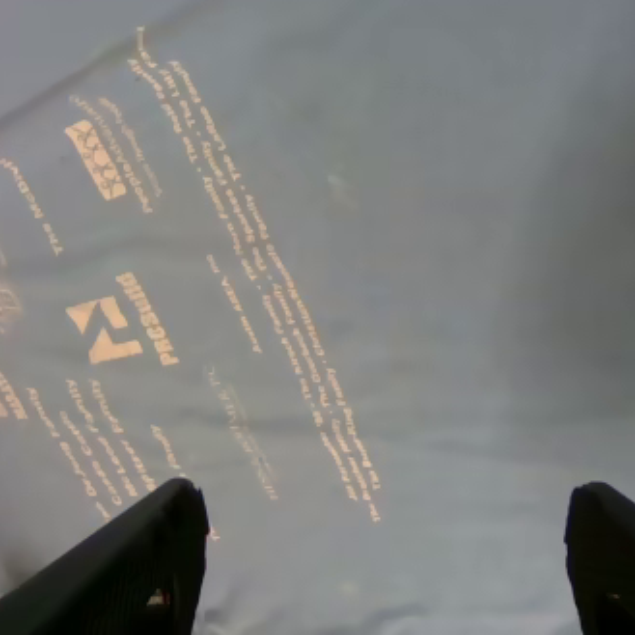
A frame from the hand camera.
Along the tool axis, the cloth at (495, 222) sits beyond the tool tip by 16 centimetres.
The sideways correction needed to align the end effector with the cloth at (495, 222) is 4 centimetres right.
